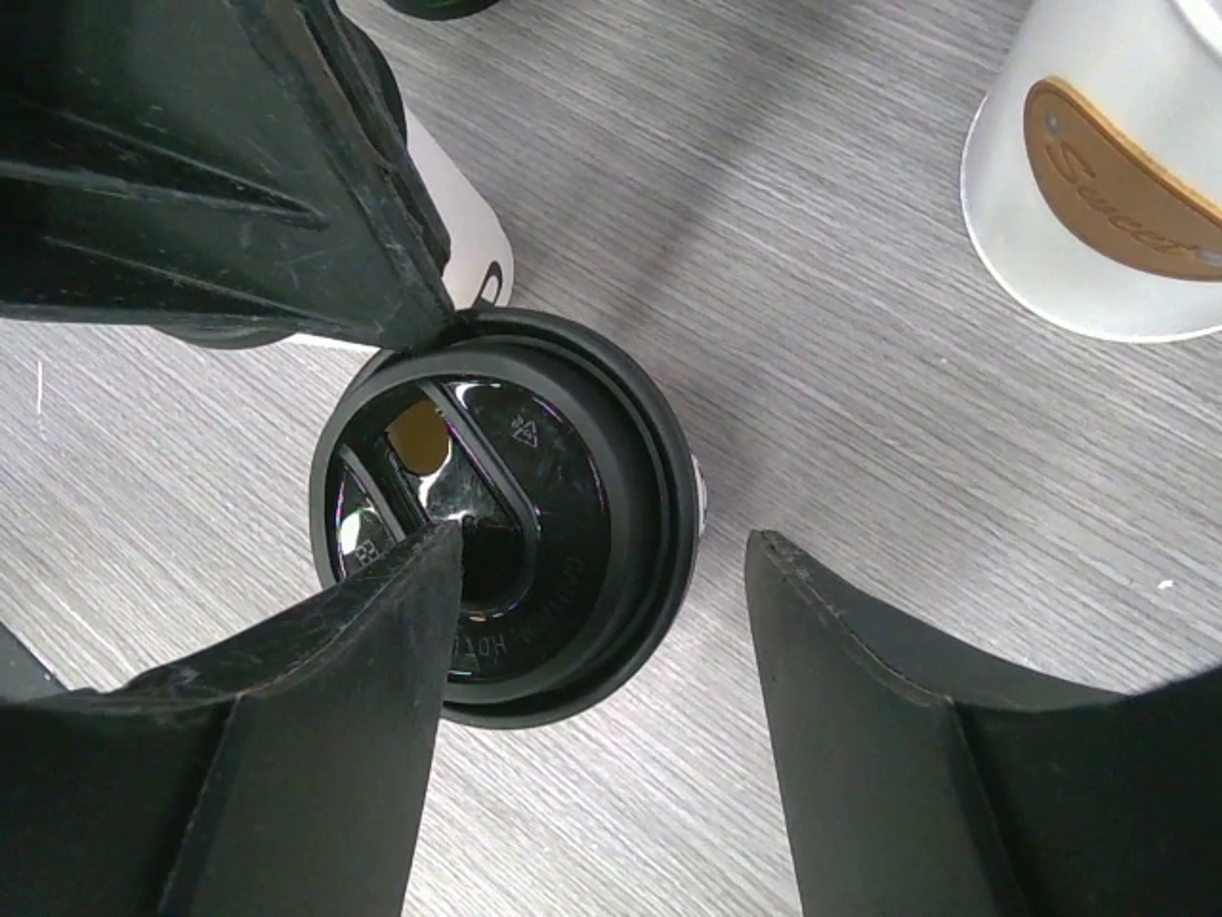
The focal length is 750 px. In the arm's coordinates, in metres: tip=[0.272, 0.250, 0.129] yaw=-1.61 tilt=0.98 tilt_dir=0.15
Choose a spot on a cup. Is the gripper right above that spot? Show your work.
Cup: pixel (1093, 153)
Spot straight below the gripper: (599, 548)
Offset right in the picture ~ 0.097 m
Offset up in the picture ~ 0.081 m
Picture right, in the arm's axes = (cos(yaw), sin(yaw)) = (cos(-1.61), sin(-1.61)) = (-0.039, -0.999)
Picture up, in the arm's axes = (-sin(yaw), cos(yaw)) = (0.999, -0.039)
Move = offset right * picture right + offset up * picture up = 0.097 * (-0.039, -0.999) + 0.081 * (0.999, -0.039) = (0.077, -0.100) m
New position = tip + move = (0.272, 0.250) + (0.077, -0.100) = (0.349, 0.150) m
Length of the move = sqrt(0.077**2 + (-0.100)**2) = 0.126 m
Lined up (within 0.02 m)? 0.126 >= 0.02, so no
